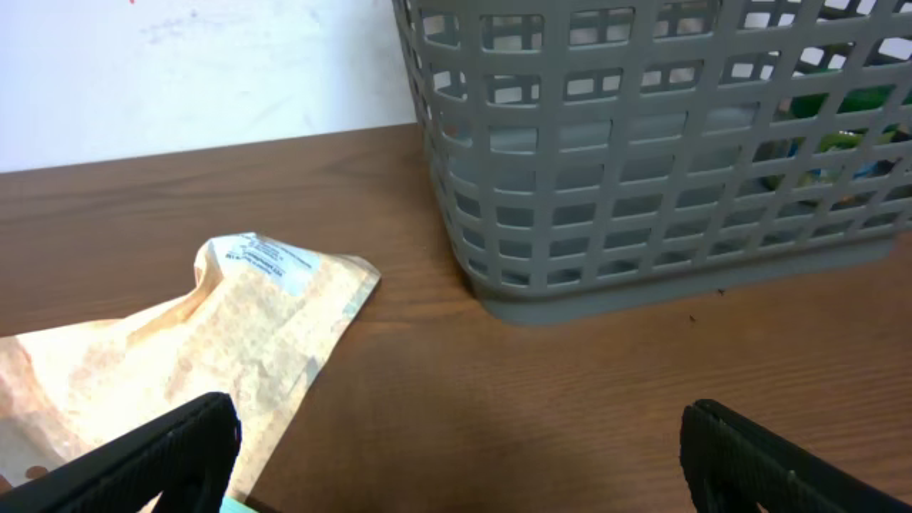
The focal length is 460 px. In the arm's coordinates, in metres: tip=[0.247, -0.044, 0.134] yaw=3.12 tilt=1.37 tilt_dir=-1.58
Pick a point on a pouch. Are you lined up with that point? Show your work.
Pouch: pixel (187, 355)
Spot straight below the gripper: below the image
Offset right in the image ≈ -0.157 m
Offset up in the image ≈ 0.114 m
Image right, in the arm's axes = (cos(yaw), sin(yaw)) = (cos(3.12), sin(3.12)) = (-1.000, 0.022)
Image up, in the arm's axes = (-sin(yaw), cos(yaw)) = (-0.022, -1.000)
Move = offset right · image right + offset up · image up = -0.157 · (-1.000, 0.022) + 0.114 · (-0.022, -1.000) = (0.154, -0.117) m
Target = tip + move = (0.247, -0.044) + (0.154, -0.117) = (0.401, -0.161) m
Length of the move = √(0.154² + (-0.117)²) = 0.193 m
Lined up (within 0.02 m)? 0.193 ≥ 0.02, so no
